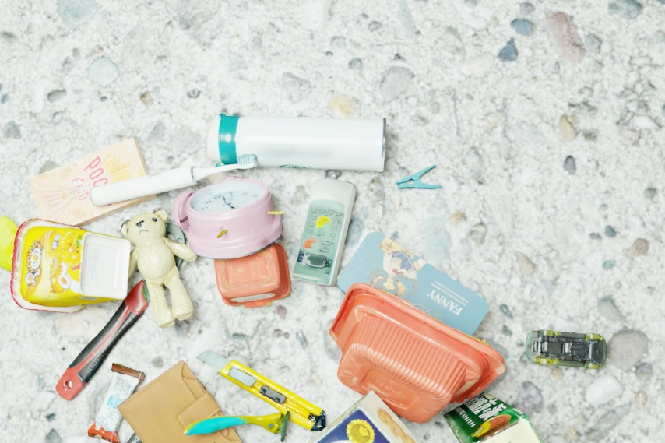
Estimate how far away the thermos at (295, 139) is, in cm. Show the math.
Edges: (208, 139), (385, 144)
True size parallel to the image plane ≈ 22.5 cm
Apparent size = √((385 - 208)² + (144 - 139)²) = 177 px
Focal length ≈ 710 px
Distance from the camera = focal length × true size / apparent size = 710 × 22.5 / 177 = 90.3 cm
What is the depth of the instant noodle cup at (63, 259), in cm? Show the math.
Edges: (12, 265), (129, 265)
True size parallel to the image plane ≈ 14.6 cm
Apparent size = 129 - 12 = 117 px
Distance from the camera = focal length × true size / apparent size = 710 × 14.6 / 117 = 88.6 cm
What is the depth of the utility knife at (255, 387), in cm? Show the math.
Edges: (200, 353), (325, 426)
True size parallel to the image plane ≈ 18.3 cm
Apparent size = √((325 - 200)² + (426 - 353)²) = 145 px
Distance from the camera = focal length × true size / apparent size = 710 × 18.3 / 145 = 89.6 cm
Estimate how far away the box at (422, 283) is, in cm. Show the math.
Edges: (352, 255), (475, 331)
True size parallel to the image plane ≈ 17.6 cm
Apparent size = √((475 - 352)² + (331 - 255)²) = 145 px
Distance from the camera = focal length × true size / apparent size = 710 × 17.6 / 145 = 86.2 cm
